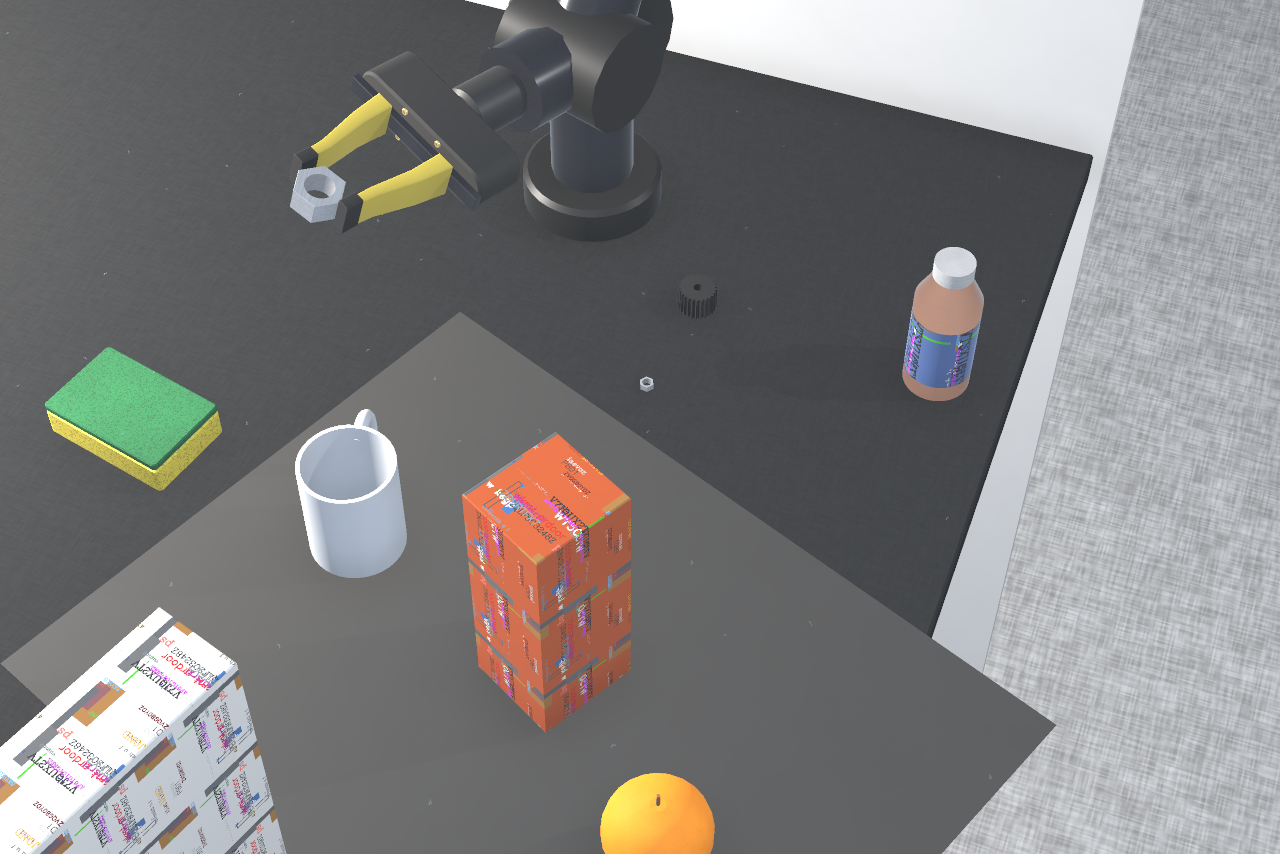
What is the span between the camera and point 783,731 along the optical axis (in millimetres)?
1364

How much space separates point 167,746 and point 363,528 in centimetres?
38.7

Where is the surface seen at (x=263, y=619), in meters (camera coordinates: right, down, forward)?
(-0.258, 0.132, 1.419)

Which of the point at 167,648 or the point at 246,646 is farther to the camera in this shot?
the point at 246,646

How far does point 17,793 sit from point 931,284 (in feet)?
2.49

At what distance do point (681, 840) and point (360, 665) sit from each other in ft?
0.90

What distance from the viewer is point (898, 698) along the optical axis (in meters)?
1.38

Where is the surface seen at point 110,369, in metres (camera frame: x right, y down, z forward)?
(-0.391, -0.042, 1.525)

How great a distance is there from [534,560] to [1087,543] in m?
1.47

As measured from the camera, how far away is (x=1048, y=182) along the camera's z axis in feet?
5.59

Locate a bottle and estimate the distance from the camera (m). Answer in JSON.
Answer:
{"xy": [944, 327], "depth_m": 1.489}

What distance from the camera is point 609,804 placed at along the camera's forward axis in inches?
50.12

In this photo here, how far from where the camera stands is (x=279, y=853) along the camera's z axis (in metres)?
1.19

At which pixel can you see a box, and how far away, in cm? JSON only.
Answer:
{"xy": [550, 579], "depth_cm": 124.0}

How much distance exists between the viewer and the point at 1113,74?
5.439ft

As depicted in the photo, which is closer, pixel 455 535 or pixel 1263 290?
pixel 455 535

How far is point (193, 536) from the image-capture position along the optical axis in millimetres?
1464

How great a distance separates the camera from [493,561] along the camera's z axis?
1.27 meters

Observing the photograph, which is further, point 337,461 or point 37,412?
point 37,412
